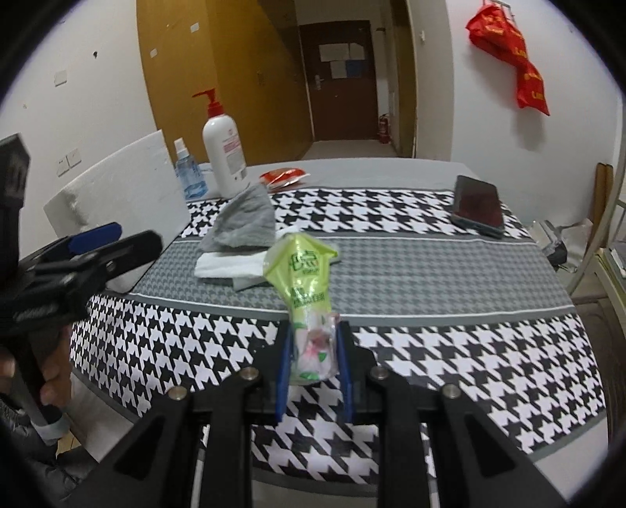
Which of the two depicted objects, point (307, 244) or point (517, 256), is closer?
point (307, 244)

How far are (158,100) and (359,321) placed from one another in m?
1.828

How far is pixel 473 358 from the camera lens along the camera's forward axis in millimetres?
139

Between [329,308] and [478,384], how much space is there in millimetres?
127

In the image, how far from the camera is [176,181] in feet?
0.989

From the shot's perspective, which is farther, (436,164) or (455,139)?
(455,139)

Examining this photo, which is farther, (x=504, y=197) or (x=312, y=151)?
(x=312, y=151)

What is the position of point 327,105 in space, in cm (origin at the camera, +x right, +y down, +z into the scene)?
(21.3, -246.2, 307.4)

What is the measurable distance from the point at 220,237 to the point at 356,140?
12.263ft

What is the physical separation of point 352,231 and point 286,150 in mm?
2375

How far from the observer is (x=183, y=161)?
15.07 inches

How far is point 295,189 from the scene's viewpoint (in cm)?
37.4

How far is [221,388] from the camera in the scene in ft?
0.225

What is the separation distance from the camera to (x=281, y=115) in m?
2.073

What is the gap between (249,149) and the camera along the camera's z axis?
154.0 centimetres

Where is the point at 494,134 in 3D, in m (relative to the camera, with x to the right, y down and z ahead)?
(0.957, -0.696, 0.851)

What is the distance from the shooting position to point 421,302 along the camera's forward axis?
0.186m

